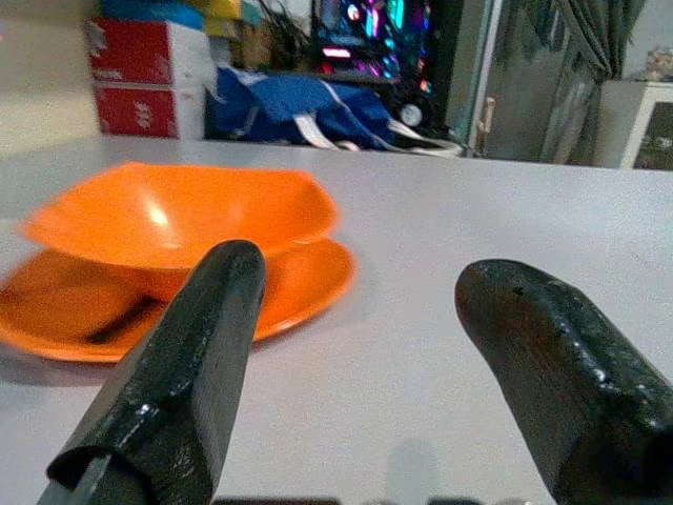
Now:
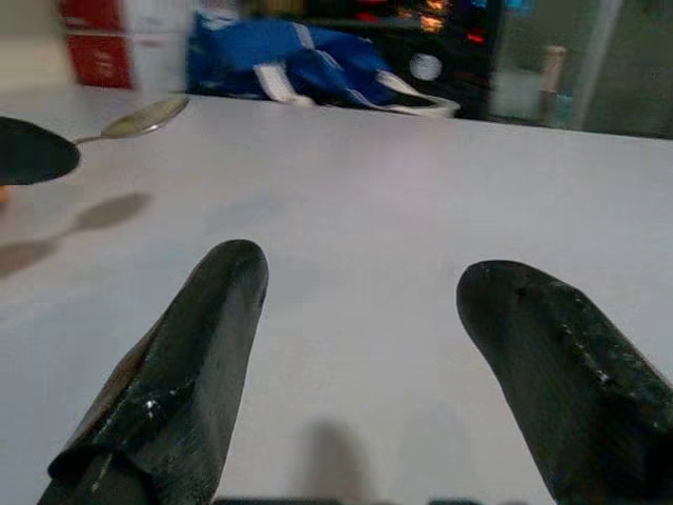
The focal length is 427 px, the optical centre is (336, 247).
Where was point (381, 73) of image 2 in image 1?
[391, 121]
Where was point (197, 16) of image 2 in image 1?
[224, 71]
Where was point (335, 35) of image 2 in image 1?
[356, 90]
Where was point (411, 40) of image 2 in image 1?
[397, 93]
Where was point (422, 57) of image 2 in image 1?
[408, 107]
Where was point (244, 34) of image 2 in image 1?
[278, 89]
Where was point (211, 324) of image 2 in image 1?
on the gripper
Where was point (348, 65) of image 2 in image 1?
[361, 115]
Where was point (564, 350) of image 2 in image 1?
on the gripper
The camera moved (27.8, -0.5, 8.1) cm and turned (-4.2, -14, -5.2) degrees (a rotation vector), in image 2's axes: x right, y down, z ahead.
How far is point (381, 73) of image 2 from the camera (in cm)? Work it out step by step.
Same point in image 1: (391, 121)
Lens distortion: small
Corrected for the turn = (391, 121) rotated by (4.2, 14, 5.2) degrees = (520, 87)
Parallax in x = 520 - 381 = 139 px
Pixels from centre = 520 - 336 = 184 px
Depth = (focal length · move right - pixels from centre · move ahead) / parallax = (427 · 27.8 - 184 · 8.1) / 139 = (11870.6 - 1490.4) / 139 = 10380.2 / 139 = 74.7 cm
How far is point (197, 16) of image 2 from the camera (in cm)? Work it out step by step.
Same point in image 1: (224, 71)
Lens distortion: small
Corrected for the turn = (224, 71) rotated by (4.2, 14, 5.2) degrees = (347, 34)
Parallax in x = 347 - 197 = 150 px
Pixels from centre = 347 - 336 = 11 px
Depth = (focal length · move right - pixels from centre · move ahead) / parallax = (427 · 27.8 - 11 · 8.1) / 150 = (11870.6 - 89.1) / 150 = 11781.5 / 150 = 78.5 cm
